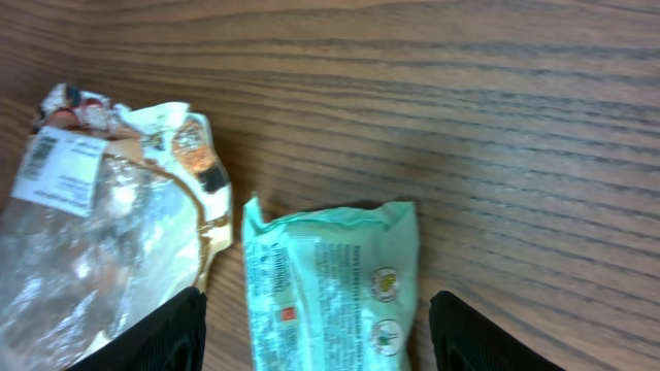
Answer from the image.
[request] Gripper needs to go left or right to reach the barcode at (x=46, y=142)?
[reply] left
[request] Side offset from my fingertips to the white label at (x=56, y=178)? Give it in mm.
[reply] 137 to the left
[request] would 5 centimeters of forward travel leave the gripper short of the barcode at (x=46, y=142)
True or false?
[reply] true
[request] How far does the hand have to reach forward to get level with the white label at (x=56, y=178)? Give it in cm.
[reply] 8.0
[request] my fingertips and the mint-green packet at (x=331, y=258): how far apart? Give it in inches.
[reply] 1.2
